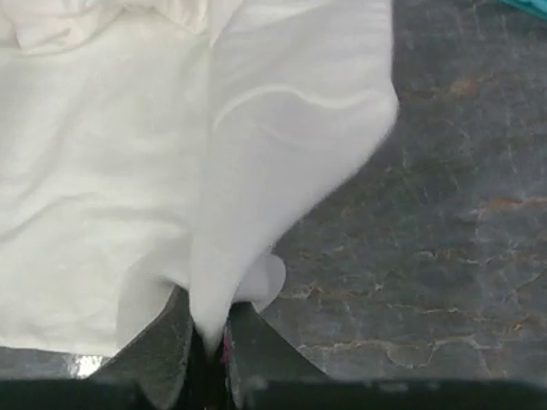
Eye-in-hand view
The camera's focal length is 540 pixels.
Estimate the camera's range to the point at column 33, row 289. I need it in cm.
Somewhere near 38.8 cm.

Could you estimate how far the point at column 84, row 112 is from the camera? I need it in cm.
Depth: 43.2 cm.

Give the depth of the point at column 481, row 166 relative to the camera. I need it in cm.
The depth is 42.3 cm.

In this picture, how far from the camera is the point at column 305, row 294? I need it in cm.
Its depth is about 39.4 cm.

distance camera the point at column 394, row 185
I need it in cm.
I'd estimate 41.8 cm.

